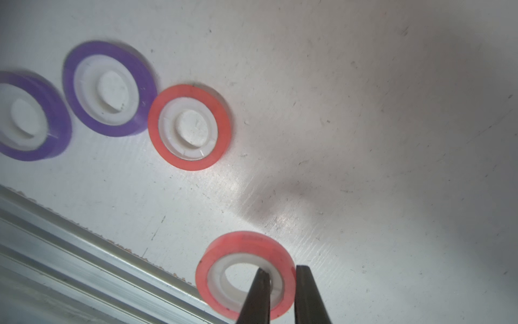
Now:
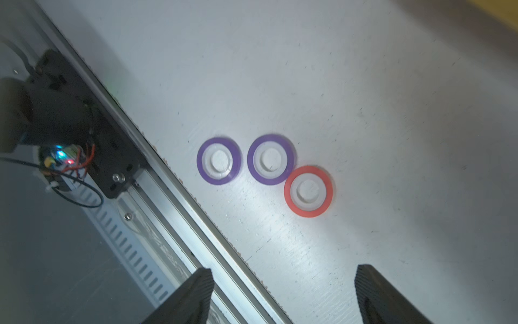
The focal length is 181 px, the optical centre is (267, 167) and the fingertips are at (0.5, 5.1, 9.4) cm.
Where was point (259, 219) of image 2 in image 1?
[136, 193]
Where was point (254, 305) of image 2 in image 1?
[175, 304]
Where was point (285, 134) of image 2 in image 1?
[121, 38]
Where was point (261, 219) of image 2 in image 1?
[141, 193]
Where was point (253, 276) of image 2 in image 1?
[160, 271]
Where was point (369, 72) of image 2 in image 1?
out of view
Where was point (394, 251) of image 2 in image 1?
[333, 181]
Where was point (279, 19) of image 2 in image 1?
out of view
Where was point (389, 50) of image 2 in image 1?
out of view
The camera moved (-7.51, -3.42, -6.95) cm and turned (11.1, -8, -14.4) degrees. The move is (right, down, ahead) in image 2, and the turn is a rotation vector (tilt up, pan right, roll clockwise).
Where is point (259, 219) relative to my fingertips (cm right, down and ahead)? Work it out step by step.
Match in image 1: (136, 193)
Lens distortion: small
With the camera's turn undone = (136, 193) rotated by (-11.1, 8, 14.4) degrees = (162, 197)
Shift in x = 162 − 259 = -97 px
Pixels from centre = 162 − 267 = -105 px
Depth = (focal length × move right − pixels from centre × move ahead) ÷ shift = (181 × (-7.51) − (-105) × (-6.95)) ÷ (-97) = (-1359.31 − 729.75) ÷ (-97) = -2089.06 ÷ (-97) = 21.5 cm
Right of the camera ≈ -1.0 cm
Down from the camera ≈ 5.7 cm
Offset = (right, down, depth) − fingertips = (-1.0, 5.7, 21.5) − (0.5, 5.1, 9.4) = (-1.5, 0.6, 12.1) cm
Between the fingers? no
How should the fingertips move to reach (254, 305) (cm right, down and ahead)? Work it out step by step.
Match in image 1: (175, 304)
Lens distortion: small
With the camera's turn undone = (175, 304) rotated by (-11.1, 8, 14.4) degrees = (155, 325)
Shift in x = 155 − 254 = -99 px
Pixels from centre = 155 − 267 = -112 px
Depth = (focal length × move right − pixels from centre × move ahead) ÷ shift = (181 × (-7.51) − (-112) × (-6.95)) ÷ (-99) = (-1359.31 − 778.4) ÷ (-99) = -2137.71 ÷ (-99) = 21.6 cm
Right of the camera ≈ -1.7 cm
Down from the camera ≈ 15.3 cm
Offset = (right, down, depth) − fingertips = (-1.7, 15.3, 21.6) − (0.5, 5.1, 9.4) = (-2.2, 10.2, 12.2) cm
Between the fingers? no
